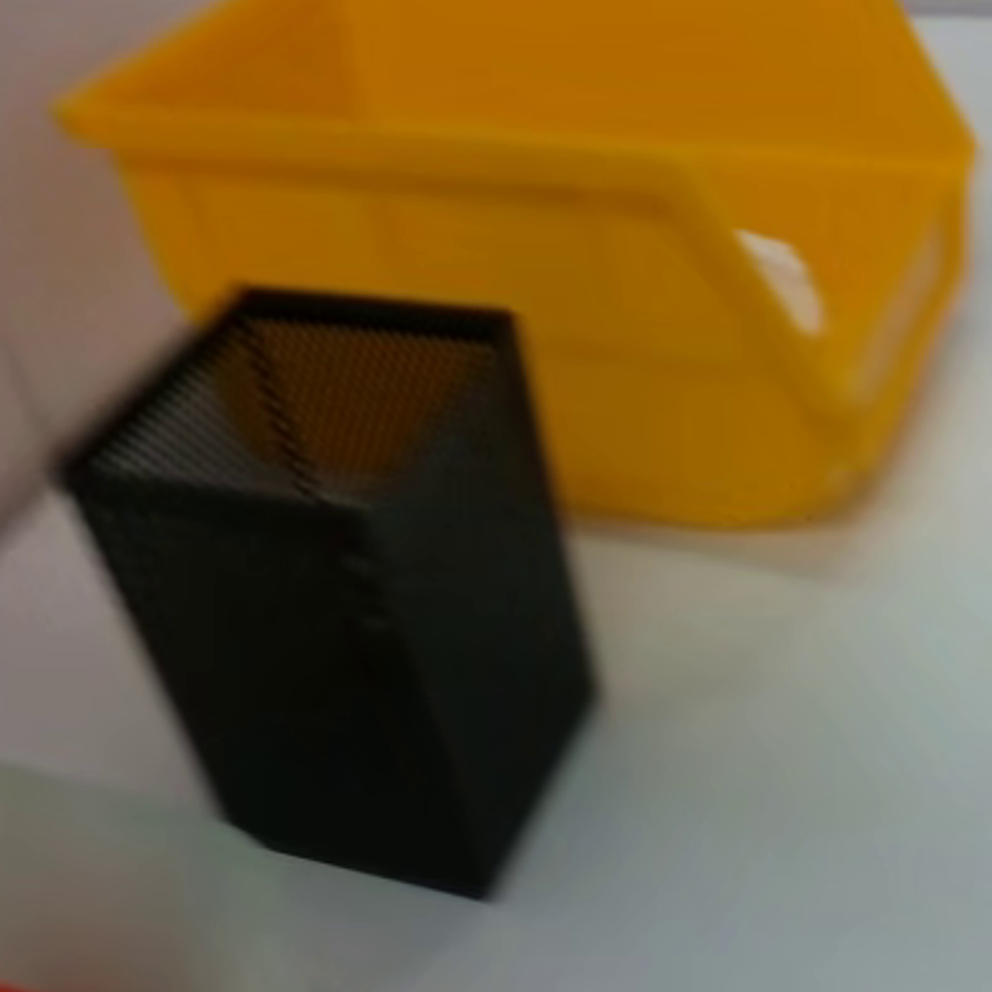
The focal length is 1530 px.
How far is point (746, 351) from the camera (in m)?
0.382
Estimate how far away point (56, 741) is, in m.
0.407
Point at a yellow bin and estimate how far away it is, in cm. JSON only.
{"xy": [560, 157], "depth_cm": 36.1}
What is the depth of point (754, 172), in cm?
48.5
